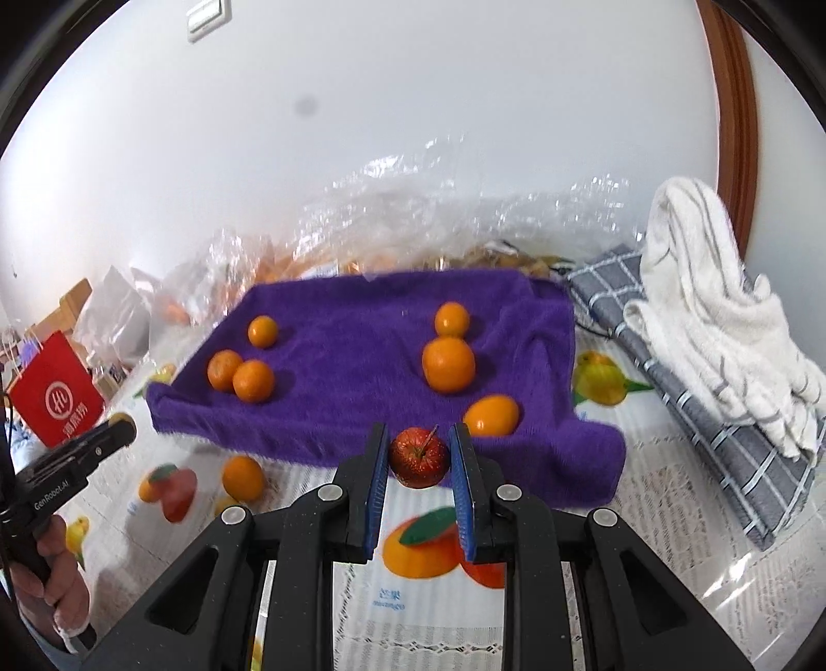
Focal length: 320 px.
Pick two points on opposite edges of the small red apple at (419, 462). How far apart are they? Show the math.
Physical size ≈ 2.3 cm
Endpoints: (419, 427), (419, 489)
Size in pixels = 489 − 427 = 62 px
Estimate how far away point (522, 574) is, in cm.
4.8
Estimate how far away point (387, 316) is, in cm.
32.9
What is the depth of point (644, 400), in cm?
20.5
